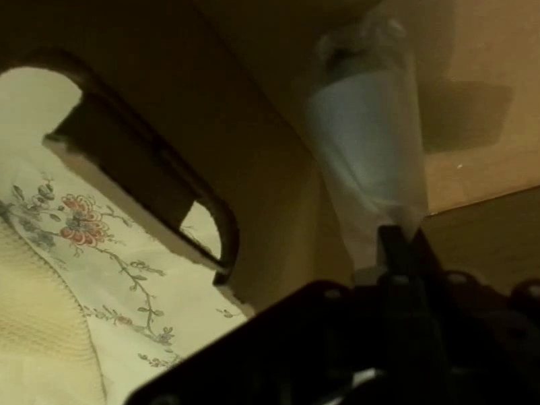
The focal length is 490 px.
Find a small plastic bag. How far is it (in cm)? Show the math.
Location: (363, 108)
Edges: (350, 25), (378, 226)
Span in the image = √((378 - 350)² + (226 - 25)²) = 203 px
Actual span ≈ 7.6 cm
Depth = focal length × actual span / span in the image = 490 × 7.6 / 203 = 18.3 cm
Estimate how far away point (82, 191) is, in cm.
30.3
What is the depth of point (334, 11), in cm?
20.0
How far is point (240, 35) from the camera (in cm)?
21.5
